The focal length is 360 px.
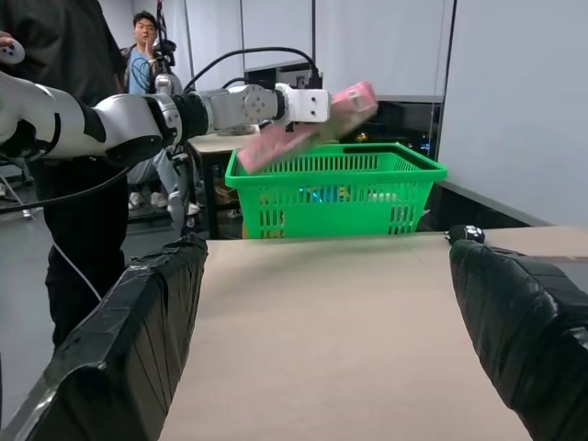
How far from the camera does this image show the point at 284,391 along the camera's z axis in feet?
1.075

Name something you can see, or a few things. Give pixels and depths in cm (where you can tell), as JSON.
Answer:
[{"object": "long pink carton", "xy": [303, 130], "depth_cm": 55.9}, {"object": "green basket", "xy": [336, 179]}]

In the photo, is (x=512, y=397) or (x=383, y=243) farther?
(x=383, y=243)

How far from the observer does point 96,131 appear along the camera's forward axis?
35.9cm

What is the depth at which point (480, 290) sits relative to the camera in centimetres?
8.4

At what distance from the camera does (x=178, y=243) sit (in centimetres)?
9.6

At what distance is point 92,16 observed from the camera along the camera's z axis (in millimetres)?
958

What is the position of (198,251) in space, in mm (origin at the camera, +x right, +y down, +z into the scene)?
(-25, 8, 98)

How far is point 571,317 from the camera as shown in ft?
0.196

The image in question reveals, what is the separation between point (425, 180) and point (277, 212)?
10.48 inches

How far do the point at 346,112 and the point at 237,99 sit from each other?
174 mm

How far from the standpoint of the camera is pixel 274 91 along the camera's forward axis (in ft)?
1.690

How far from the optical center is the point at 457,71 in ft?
3.747

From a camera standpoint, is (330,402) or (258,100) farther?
(258,100)

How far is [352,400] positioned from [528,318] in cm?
28.8

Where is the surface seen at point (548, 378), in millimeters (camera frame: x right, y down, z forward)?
(46, 28, 63)

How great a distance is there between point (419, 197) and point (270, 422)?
48.6 cm
